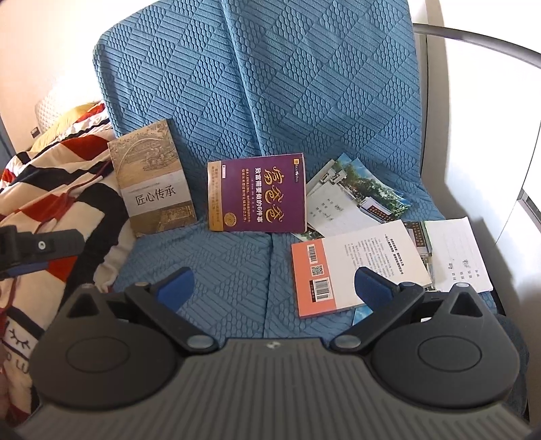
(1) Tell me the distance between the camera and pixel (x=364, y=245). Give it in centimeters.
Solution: 40.0 cm
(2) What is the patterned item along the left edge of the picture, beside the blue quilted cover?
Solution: A striped blanket
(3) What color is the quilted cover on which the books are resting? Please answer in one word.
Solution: Blue
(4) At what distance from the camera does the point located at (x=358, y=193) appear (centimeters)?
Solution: 48.7 cm
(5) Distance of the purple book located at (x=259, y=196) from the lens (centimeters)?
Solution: 49.1 cm
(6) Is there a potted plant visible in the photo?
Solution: No, there is not.
